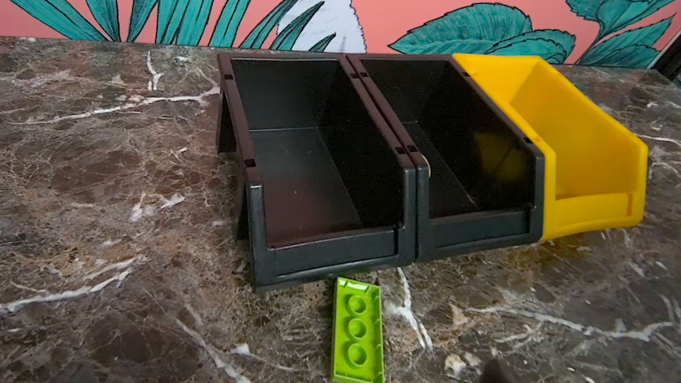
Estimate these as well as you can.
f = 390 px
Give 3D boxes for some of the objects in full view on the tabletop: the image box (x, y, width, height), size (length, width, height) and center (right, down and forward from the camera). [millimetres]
black plastic bin: [217, 52, 199, 239]; [176, 124, 79]; [-31, -22, 315] mm

